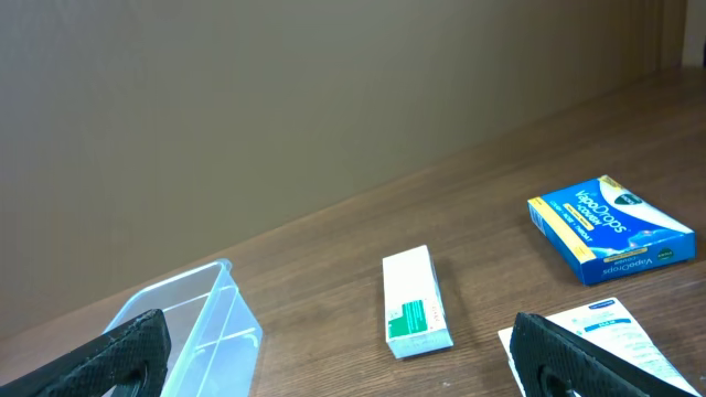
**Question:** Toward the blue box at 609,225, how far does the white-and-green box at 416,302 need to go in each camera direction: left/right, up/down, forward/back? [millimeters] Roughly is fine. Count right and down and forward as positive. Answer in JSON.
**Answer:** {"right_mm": 164, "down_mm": -70, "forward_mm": -16}

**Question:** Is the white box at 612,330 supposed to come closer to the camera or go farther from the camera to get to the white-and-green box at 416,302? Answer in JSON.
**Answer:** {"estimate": "farther"}

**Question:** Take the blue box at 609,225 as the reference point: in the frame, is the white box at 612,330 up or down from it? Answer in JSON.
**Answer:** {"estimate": "down"}

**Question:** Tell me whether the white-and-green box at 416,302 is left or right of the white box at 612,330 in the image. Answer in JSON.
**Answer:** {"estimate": "left"}

